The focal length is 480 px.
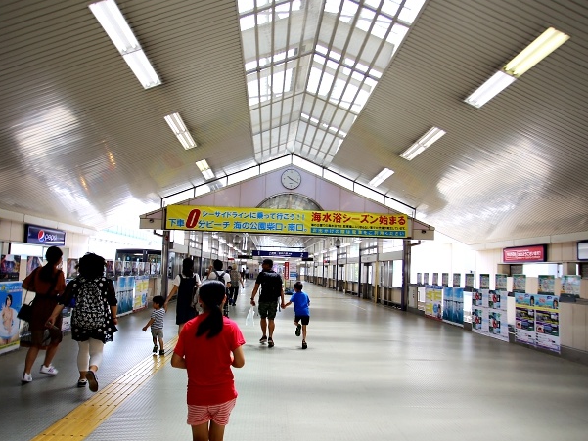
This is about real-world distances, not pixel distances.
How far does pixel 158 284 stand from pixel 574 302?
505 inches

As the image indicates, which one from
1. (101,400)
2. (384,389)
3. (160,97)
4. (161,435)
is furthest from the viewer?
(160,97)

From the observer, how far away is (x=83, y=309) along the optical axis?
4690mm

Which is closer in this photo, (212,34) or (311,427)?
(311,427)

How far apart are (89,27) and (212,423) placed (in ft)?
16.9

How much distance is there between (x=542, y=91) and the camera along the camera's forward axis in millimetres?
7095

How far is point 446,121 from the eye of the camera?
9.53 meters

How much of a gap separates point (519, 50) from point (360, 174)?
1037 cm

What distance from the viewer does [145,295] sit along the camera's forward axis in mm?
14799

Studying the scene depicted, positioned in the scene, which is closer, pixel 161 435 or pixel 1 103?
pixel 161 435

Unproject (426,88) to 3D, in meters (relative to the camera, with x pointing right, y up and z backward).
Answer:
(2.34, 2.33, -8.61)

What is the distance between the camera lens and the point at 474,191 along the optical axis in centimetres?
1254

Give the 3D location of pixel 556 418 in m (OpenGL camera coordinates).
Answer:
(2.43, -1.84, -4.38)

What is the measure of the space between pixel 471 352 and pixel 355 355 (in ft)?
7.09

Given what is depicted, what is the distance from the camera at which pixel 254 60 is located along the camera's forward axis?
928 centimetres

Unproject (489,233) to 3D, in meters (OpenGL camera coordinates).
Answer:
(6.41, -0.44, -15.70)

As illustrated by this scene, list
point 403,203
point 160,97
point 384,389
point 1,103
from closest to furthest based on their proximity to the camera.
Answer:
point 384,389
point 1,103
point 160,97
point 403,203

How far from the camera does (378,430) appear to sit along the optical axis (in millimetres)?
3863

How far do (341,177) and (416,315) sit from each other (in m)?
5.86

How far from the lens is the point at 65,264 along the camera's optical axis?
33.4ft

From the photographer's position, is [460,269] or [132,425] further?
[460,269]

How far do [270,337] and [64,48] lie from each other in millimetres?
5326

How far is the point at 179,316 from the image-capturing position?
23.5ft
